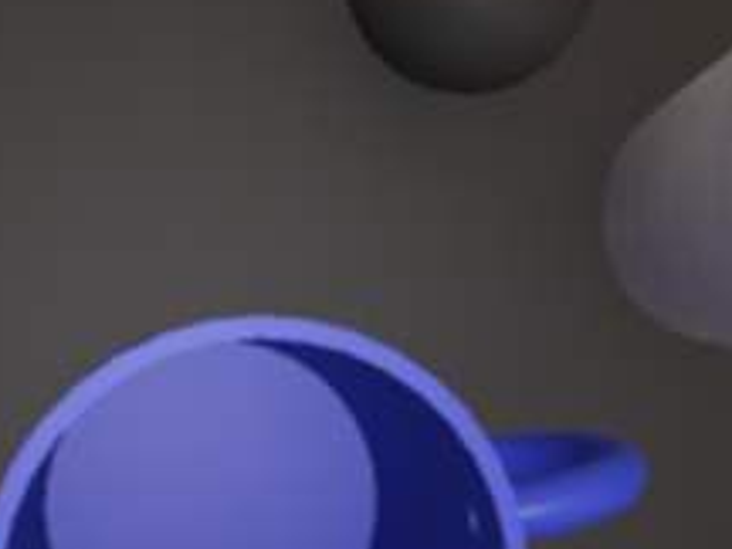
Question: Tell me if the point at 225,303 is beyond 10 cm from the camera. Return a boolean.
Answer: True

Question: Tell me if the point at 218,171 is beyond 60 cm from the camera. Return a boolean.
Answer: False

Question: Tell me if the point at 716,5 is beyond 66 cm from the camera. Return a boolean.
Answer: False

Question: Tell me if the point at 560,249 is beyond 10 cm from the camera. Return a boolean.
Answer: True

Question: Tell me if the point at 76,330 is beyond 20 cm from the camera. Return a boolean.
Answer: True

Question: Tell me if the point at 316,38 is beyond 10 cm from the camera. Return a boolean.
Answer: True

